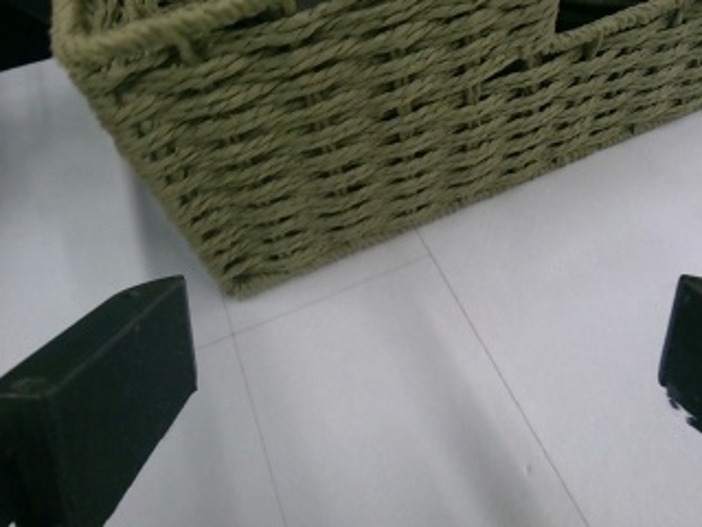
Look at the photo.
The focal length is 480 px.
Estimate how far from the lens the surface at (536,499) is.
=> It's 0.155 metres away.
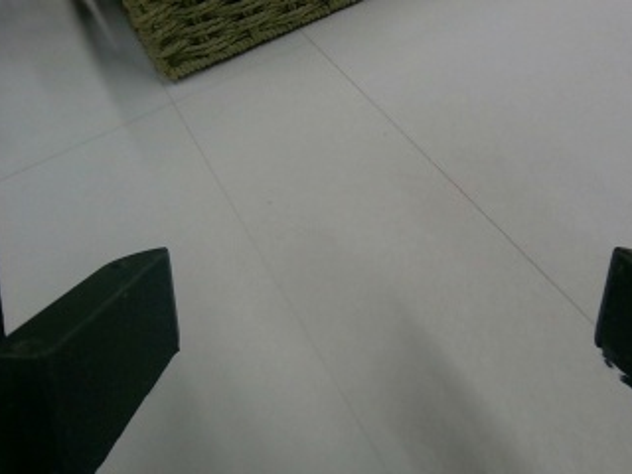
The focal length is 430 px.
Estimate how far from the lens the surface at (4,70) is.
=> It's 0.294 metres away.
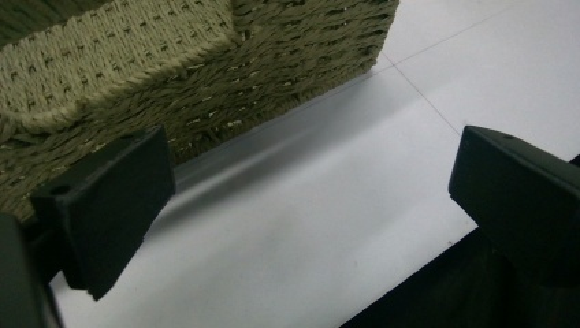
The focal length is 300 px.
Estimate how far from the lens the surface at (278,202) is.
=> It's 0.155 metres away.
